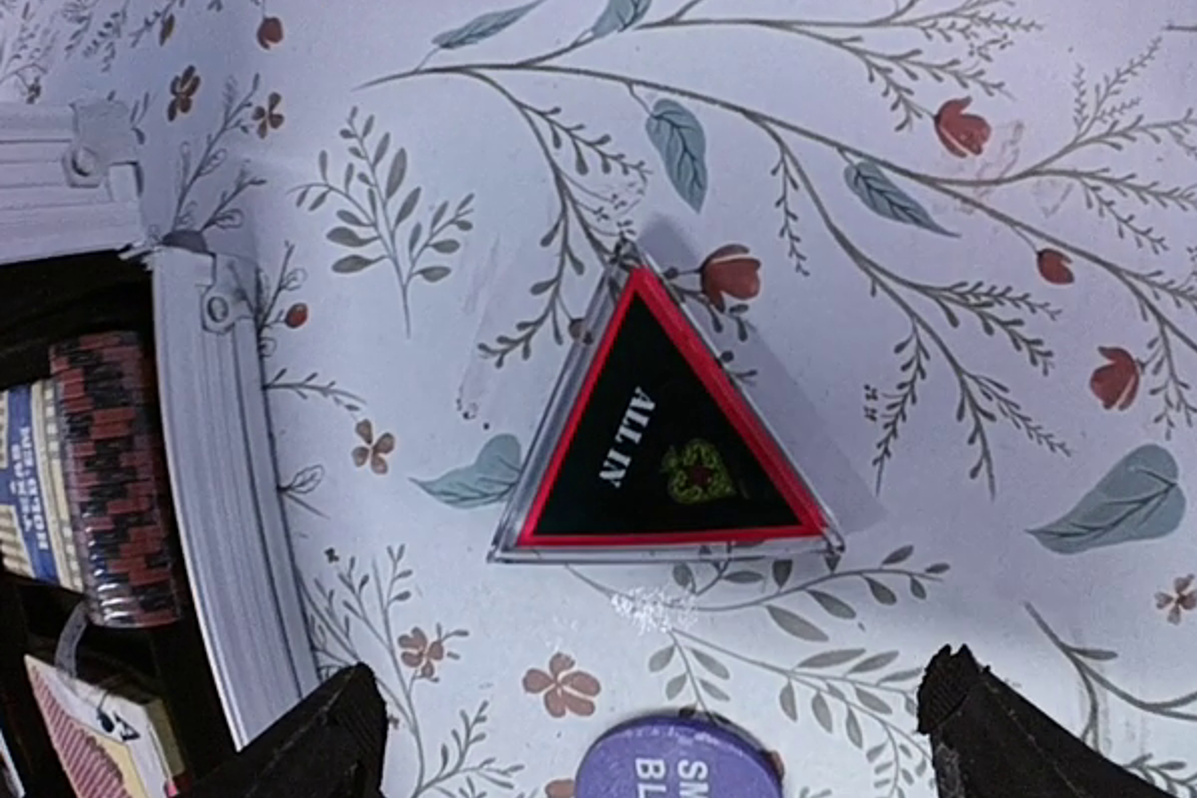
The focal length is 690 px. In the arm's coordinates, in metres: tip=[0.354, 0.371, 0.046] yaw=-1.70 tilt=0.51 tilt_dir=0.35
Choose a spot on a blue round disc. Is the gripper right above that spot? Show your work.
Blue round disc: at (662, 780)
Going straight down, the gripper lands at: (697, 622)
Error right in the image: about -0.007 m
Error up in the image: about -0.038 m
Image right, in the arm's axes = (cos(yaw), sin(yaw)) = (cos(-1.70), sin(-1.70)) = (-0.129, -0.992)
Image up, in the arm's axes = (-sin(yaw), cos(yaw)) = (0.992, -0.129)
Move = error right * image right + error up * image up = -0.007 * (-0.129, -0.992) + (-0.038) * (0.992, -0.129) = (-0.037, 0.012) m
Goal = tip + move = (0.354, 0.371) + (-0.037, 0.012) = (0.317, 0.383) m
Distance to move = sqrt((-0.037)^2 + 0.012^2) = 0.039 m
Lined up (within 0.02 m)? 0.039 >= 0.02, so no
